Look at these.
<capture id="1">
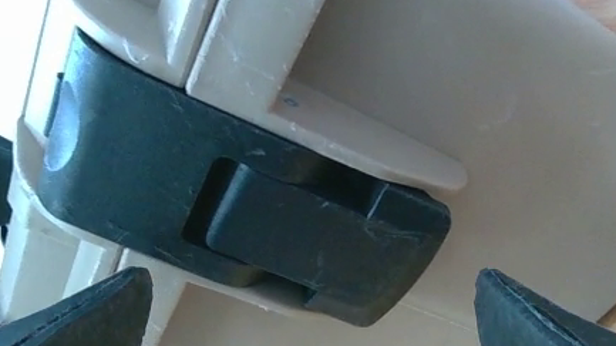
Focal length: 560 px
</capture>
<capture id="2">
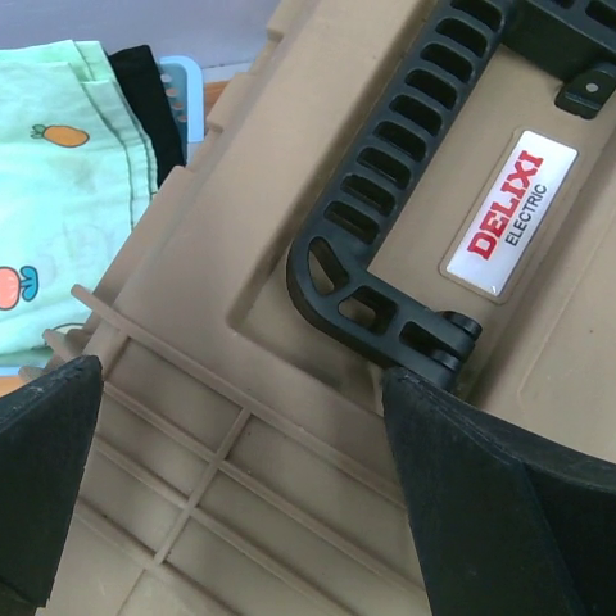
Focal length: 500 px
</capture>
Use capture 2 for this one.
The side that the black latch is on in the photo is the right.
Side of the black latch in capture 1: left.
